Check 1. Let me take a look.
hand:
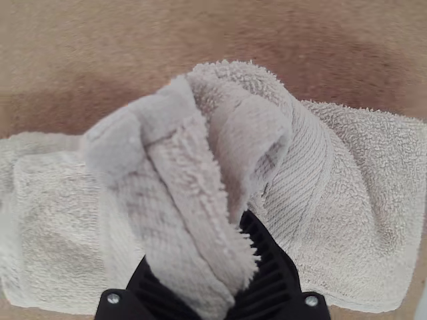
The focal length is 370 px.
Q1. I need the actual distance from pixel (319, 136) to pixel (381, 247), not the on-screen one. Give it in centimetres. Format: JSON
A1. {"estimate_cm": 7.3}

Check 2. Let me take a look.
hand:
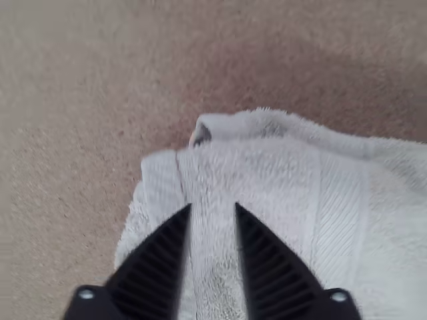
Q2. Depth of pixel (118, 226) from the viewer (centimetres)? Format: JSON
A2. {"estimate_cm": 18.7}

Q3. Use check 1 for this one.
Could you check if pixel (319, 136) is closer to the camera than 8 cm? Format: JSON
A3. {"estimate": false}

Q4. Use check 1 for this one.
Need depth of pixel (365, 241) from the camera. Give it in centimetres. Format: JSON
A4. {"estimate_cm": 18.3}

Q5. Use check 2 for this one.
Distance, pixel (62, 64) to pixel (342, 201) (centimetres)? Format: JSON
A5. {"estimate_cm": 16.9}

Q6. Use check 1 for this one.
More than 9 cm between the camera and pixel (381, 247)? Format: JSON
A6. {"estimate": true}

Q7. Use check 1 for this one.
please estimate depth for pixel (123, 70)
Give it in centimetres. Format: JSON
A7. {"estimate_cm": 18.5}

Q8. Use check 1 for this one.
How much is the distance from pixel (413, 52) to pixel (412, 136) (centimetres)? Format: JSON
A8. {"estimate_cm": 5.4}

